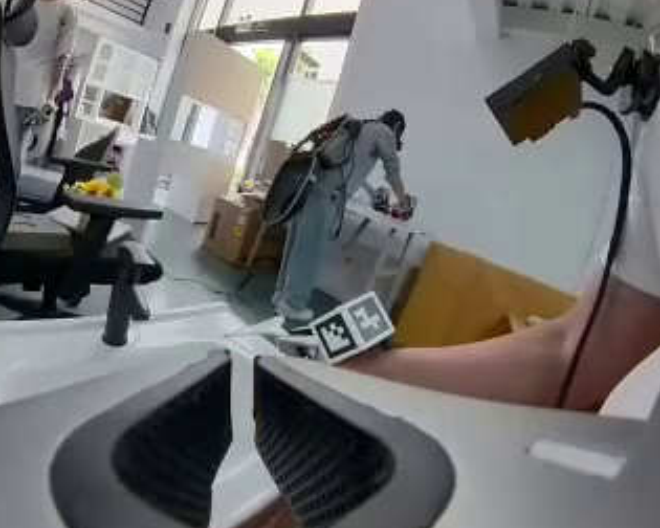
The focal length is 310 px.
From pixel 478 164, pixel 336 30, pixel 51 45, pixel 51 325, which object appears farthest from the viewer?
pixel 336 30

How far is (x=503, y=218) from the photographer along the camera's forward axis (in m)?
2.30

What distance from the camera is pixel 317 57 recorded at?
10.435 feet

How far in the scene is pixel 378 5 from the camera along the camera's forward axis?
8.185 feet

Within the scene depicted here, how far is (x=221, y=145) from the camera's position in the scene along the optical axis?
3075 mm

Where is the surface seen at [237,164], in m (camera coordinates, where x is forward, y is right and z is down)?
(3.496, -1.069, -1.180)

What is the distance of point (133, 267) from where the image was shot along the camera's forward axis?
41.3 cm

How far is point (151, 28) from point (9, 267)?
6219 millimetres

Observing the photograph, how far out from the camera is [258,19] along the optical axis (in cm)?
350.1

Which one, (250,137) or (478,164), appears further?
(250,137)

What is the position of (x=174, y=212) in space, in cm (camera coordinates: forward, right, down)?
(328.5, -176.8, -56.1)

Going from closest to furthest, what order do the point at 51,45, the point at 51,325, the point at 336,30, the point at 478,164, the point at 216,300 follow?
the point at 51,325 → the point at 51,45 → the point at 216,300 → the point at 478,164 → the point at 336,30

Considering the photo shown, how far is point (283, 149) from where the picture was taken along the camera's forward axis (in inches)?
120.76

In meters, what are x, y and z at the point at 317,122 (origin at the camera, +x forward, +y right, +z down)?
(3.217, -0.087, -1.521)

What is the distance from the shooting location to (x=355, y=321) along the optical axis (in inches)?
17.18

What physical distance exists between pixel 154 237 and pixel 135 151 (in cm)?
116.1

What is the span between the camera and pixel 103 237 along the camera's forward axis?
61.9 cm

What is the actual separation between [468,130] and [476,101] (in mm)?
247

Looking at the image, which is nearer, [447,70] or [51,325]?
[51,325]

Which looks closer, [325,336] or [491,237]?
[325,336]

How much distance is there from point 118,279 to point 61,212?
29.43 inches

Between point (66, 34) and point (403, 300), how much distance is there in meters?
2.87

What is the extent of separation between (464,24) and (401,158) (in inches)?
50.84
